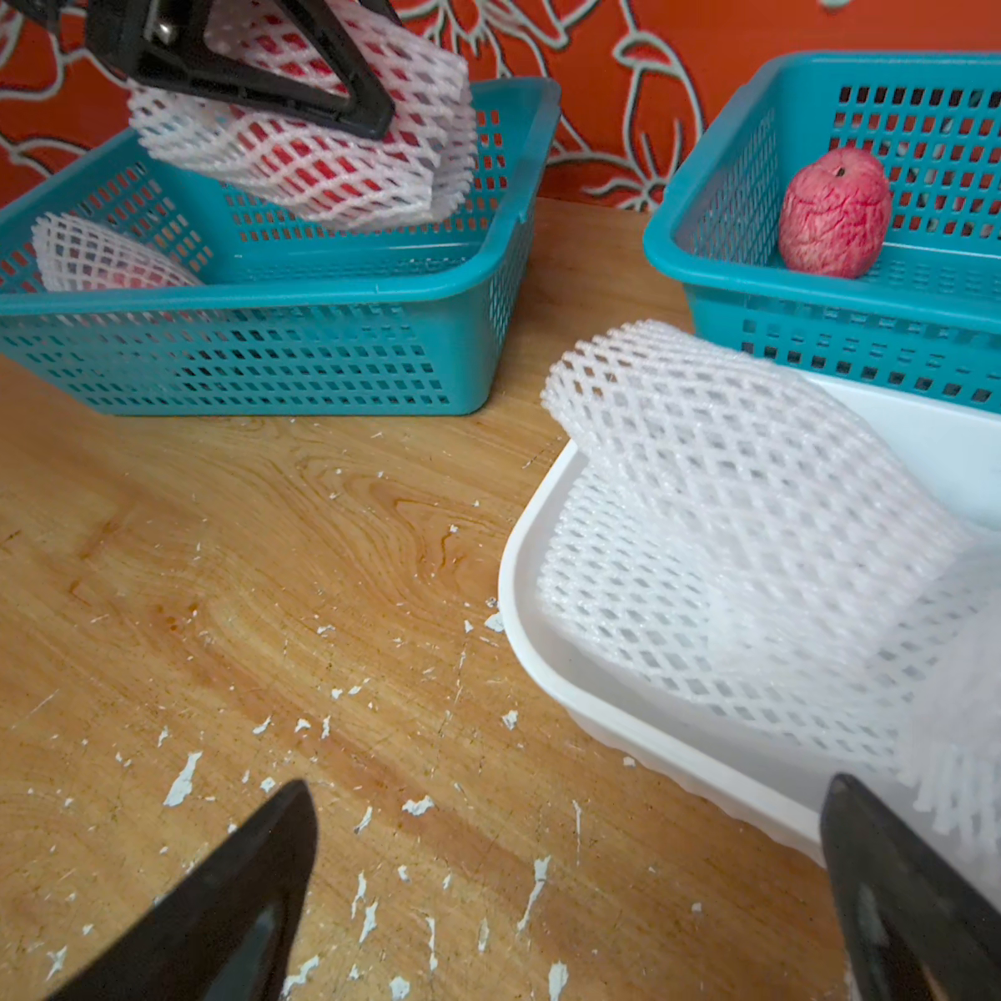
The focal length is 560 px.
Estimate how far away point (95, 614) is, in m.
0.288
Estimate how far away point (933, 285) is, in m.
0.375
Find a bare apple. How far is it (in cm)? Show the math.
Pixel: (833, 218)
Opposite edges: (784, 198), (889, 224)
Size in pixels = sqrt((889 - 784)^2 + (224 - 198)^2) = 108 px
Physical size: about 6.6 cm
Distance from the camera = focal length * physical size / size in pixels = 560 * 6.6 / 108 = 34.2 cm
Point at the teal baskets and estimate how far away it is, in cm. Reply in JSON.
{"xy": [307, 354], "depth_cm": 30.7}
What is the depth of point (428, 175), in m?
0.246
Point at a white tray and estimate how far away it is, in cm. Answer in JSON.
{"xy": [1000, 469], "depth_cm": 21.9}
